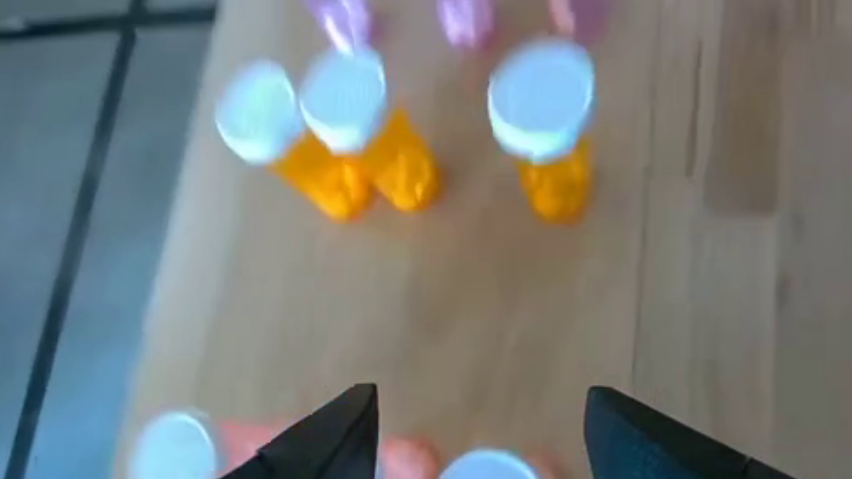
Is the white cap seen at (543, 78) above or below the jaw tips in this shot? Above
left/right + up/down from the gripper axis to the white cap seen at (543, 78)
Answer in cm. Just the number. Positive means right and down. 1.5, -6.3
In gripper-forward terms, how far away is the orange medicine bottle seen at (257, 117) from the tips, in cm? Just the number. 7.7
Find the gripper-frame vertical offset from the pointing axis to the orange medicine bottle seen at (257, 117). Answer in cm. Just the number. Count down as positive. -5.4
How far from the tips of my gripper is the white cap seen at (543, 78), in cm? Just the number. 8.4
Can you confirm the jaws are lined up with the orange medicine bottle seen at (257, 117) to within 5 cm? No
